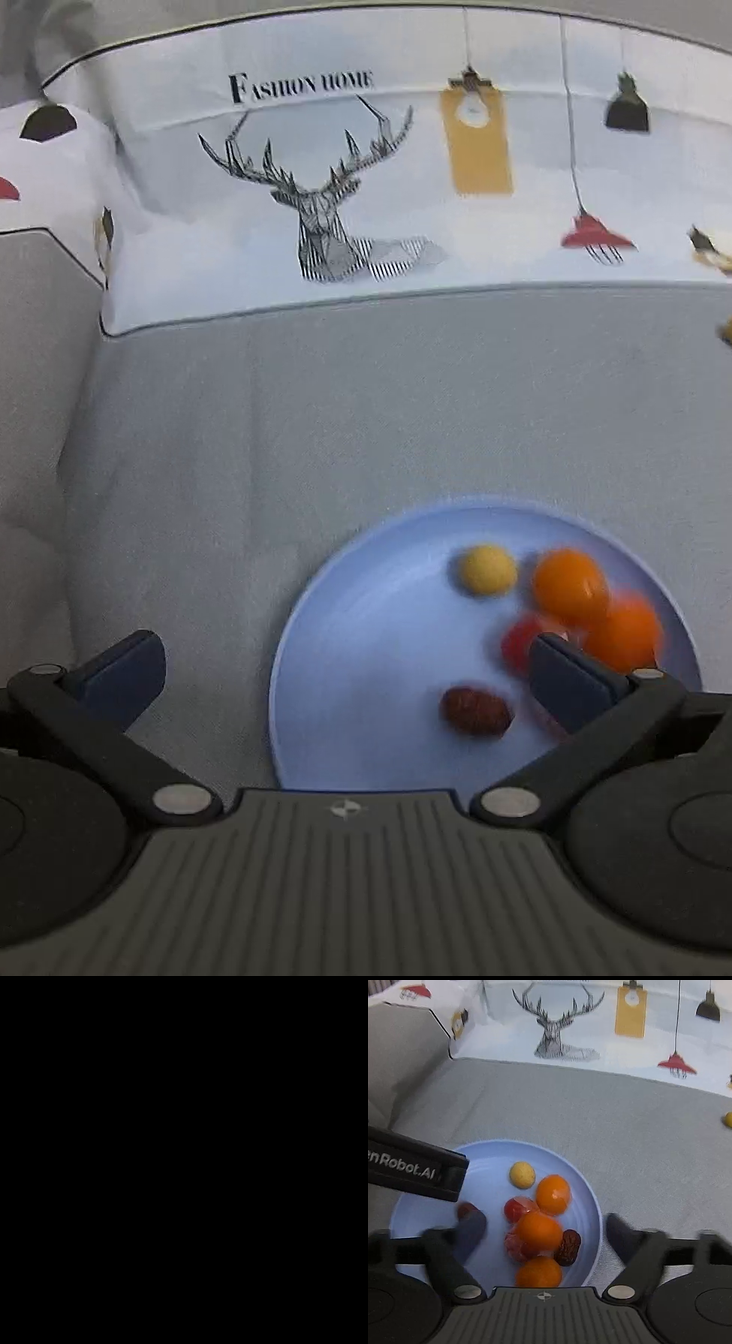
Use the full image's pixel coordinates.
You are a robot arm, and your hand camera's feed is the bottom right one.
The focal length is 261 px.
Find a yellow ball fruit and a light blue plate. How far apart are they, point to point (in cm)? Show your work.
Yellow ball fruit: pixel (522, 1175), depth ≈ 26.5 cm
Light blue plate: pixel (582, 1201), depth ≈ 24.4 cm
Gap in the image plane ≈ 6.3 cm
Depth gap = 26.5 − 24.4 = 2.1 cm
Distance = √(gap in the image plane² + depth gap²) = √(6.3² + 2.1²) = 6.6 cm
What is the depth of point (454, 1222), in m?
0.243
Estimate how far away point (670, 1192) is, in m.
0.262
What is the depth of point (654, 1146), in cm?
31.0
